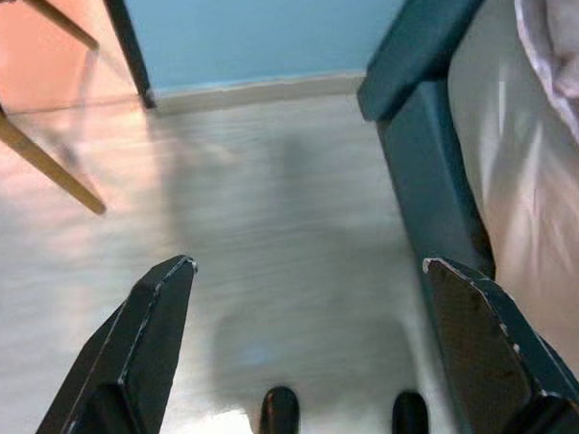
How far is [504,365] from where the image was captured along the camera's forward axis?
0.242 feet

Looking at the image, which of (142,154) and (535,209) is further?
(142,154)

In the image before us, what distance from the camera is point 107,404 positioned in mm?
66

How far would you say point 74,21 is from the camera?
80.2cm

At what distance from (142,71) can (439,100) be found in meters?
0.506

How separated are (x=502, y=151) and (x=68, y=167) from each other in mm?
750

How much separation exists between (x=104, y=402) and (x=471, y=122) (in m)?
0.583

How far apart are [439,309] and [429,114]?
1.975ft

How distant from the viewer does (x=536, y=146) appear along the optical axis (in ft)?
1.436

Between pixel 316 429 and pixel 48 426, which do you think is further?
pixel 316 429

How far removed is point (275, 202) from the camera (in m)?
0.817

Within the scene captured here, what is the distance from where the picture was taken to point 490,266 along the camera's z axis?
571mm

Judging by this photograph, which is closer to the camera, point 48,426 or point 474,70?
point 48,426

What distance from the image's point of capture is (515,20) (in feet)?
1.493

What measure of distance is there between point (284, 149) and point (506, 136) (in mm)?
457

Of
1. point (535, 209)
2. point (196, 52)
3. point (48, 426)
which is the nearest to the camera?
point (48, 426)

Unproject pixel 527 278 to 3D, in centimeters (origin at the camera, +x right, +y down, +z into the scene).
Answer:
(28.6, 7.4, 46.9)

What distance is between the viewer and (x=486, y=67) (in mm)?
512

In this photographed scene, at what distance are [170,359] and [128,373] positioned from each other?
2.2 centimetres

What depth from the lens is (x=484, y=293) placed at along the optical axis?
8.4 cm

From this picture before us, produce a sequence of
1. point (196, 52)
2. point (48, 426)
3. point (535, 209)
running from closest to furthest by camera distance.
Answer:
point (48, 426), point (535, 209), point (196, 52)

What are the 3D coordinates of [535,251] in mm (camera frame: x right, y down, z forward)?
(284, 39, 452)

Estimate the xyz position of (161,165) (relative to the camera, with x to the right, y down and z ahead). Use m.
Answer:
(-0.261, -0.105, 0.795)
